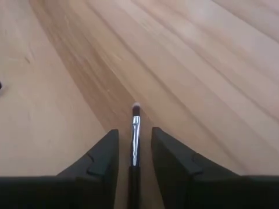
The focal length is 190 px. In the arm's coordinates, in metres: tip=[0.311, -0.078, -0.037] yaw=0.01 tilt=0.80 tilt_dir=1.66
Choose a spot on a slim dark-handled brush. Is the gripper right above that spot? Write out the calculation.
Slim dark-handled brush: pixel (135, 125)
Spot straight below the gripper: (137, 137)
Error right in the picture ≈ -0.001 m
Error up in the picture ≈ -0.001 m
Picture right, in the arm's axes = (cos(yaw), sin(yaw)) = (cos(0.01), sin(0.01)) = (1.000, 0.010)
Picture up, in the arm's axes = (-sin(yaw), cos(yaw)) = (-0.010, 1.000)
Move = error right × picture right + error up × picture up = -0.001 × (1.000, 0.010) + (-0.001) × (-0.010, 1.000) = (-0.001, -0.001) m
New position = tip + move = (0.311, -0.078) + (-0.001, -0.001) = (0.310, -0.079) m
Distance to move = √((-0.001)² + (-0.001)²) = 0.001 m
Lined up (within 0.02 m)? 0.001 < 0.02, so yes
